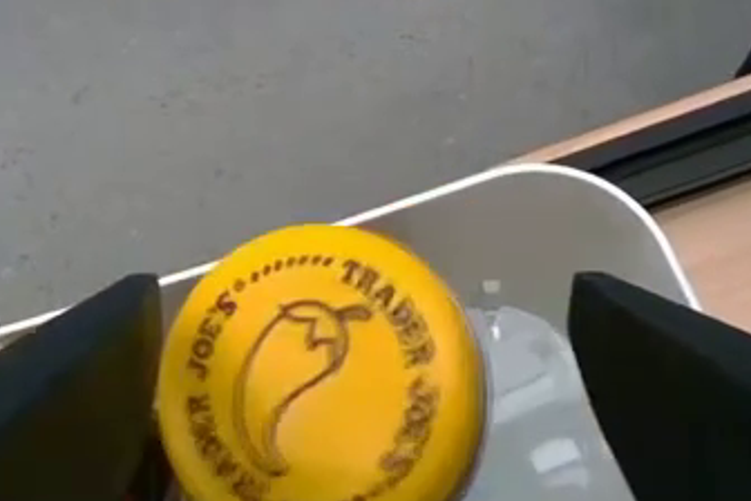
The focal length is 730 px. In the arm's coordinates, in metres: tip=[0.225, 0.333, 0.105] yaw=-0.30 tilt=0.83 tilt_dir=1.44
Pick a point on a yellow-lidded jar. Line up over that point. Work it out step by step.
Yellow-lidded jar: at (320, 394)
Where the gripper would land: (358, 314)
Error right in the image ≈ -0.005 m
Error up in the image ≈ -0.013 m
Image right, in the arm's axes = (cos(yaw), sin(yaw)) = (cos(-0.30), sin(-0.30)) = (0.955, -0.296)
Image up, in the arm's axes = (-sin(yaw), cos(yaw)) = (0.296, 0.955)
Move = error right · image right + error up · image up = -0.005 · (0.955, -0.296) + (-0.013) · (0.296, 0.955) = (-0.009, -0.011) m
New position = tip + move = (0.225, 0.333) + (-0.009, -0.011) = (0.216, 0.322) m
Distance to move = √((-0.009)² + (-0.011)²) = 0.014 m
Lined up to begin with (within 0.02 m)? 0.014 < 0.02, so yes
